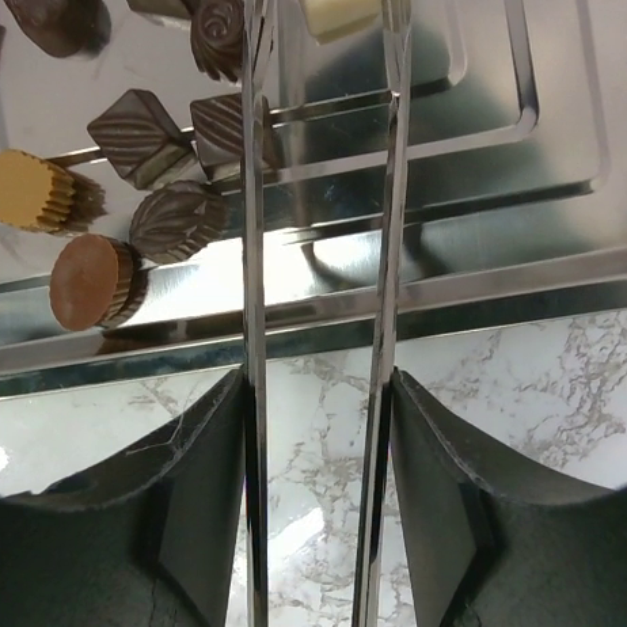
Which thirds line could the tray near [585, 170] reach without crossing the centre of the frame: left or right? Right
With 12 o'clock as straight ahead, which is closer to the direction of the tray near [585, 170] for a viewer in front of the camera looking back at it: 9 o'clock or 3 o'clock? 9 o'clock
